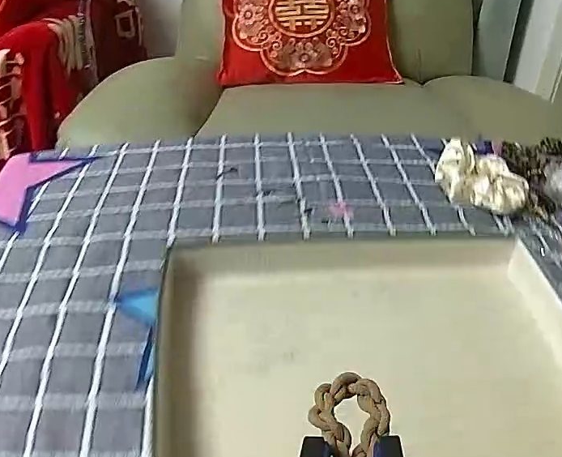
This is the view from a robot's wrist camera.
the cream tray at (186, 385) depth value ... 298 mm
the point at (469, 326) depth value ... 346 mm
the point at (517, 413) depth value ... 282 mm
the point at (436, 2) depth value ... 1191 mm
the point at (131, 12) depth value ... 1447 mm
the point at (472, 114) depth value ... 962 mm
